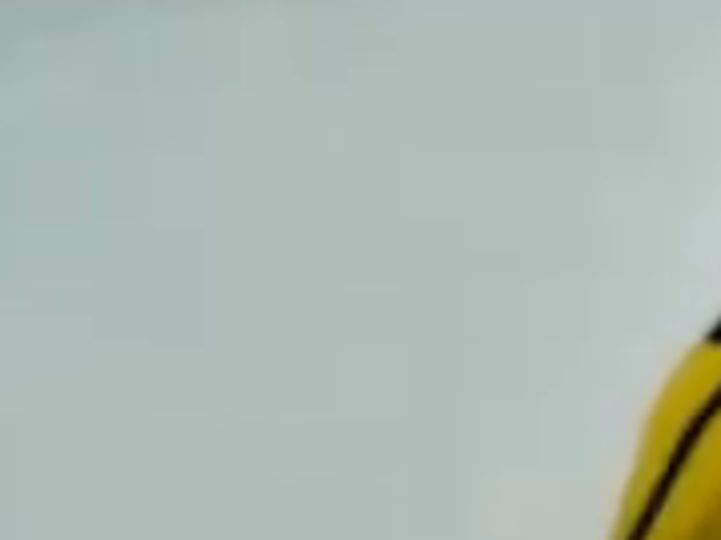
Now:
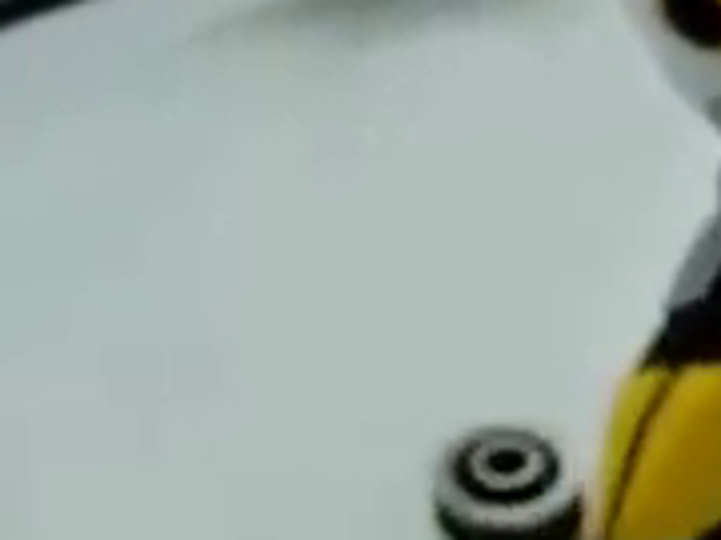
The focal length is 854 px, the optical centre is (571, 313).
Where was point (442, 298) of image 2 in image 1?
[466, 314]
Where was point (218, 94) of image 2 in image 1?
[178, 20]
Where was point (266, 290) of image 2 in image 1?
[210, 309]
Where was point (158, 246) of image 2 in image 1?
[76, 242]
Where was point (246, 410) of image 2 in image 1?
[174, 534]
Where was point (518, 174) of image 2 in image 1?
[562, 106]
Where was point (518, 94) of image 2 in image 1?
out of view
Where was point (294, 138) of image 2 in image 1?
[264, 70]
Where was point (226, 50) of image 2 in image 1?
out of view
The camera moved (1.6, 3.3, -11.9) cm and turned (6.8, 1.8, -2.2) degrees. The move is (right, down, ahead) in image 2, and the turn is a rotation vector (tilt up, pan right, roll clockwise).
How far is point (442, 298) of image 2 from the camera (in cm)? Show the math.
Same point in image 1: (466, 314)
Lens distortion: small
With the camera's turn undone = (466, 314) rotated by (-6.8, -1.8, 2.2) degrees = (436, 411)
Shift in y = 411 - 298 = 113 px
Pixels from centre = 411 - 313 = 98 px
Depth = (focal length * move down - pixels from centre * move ahead) / shift = (854 * 3.3 - 98 * (-11.9)) / 113 = (2818.2 - (-1166.2)) / 113 = 3984.4 / 113 = 35.3 cm
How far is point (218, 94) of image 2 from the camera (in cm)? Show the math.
Same point in image 1: (178, 20)
Lens distortion: too large to triangulate
Depth by eye ≈ 60.0 cm
